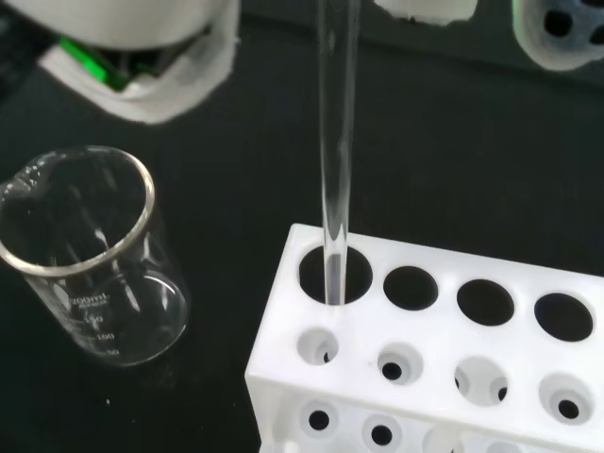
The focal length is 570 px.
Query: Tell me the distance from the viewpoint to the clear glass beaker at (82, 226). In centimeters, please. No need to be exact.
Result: 29 centimeters
